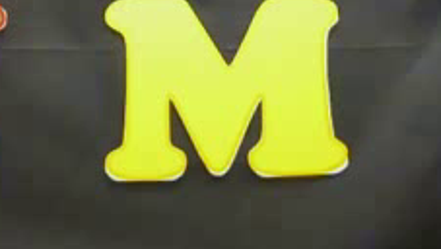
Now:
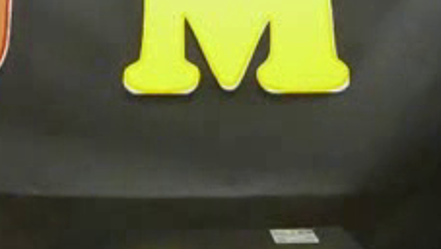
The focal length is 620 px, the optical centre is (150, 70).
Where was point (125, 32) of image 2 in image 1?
[107, 115]
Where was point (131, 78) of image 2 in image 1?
[113, 165]
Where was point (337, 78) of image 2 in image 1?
[334, 159]
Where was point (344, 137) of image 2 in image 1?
[343, 219]
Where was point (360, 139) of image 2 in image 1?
[360, 221]
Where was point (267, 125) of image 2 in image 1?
[259, 210]
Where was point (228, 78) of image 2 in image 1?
[217, 163]
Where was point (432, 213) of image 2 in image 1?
out of view
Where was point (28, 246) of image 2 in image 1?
out of view
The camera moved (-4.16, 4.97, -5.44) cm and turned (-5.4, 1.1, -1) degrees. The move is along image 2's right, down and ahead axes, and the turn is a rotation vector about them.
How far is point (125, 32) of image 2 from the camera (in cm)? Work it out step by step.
Same point in image 1: (107, 115)
Lens distortion: too large to triangulate
Depth by eye ≈ 91.3 cm
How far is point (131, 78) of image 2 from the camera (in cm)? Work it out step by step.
Same point in image 1: (113, 165)
Lens distortion: too large to triangulate
Depth by eye ≈ 90.3 cm
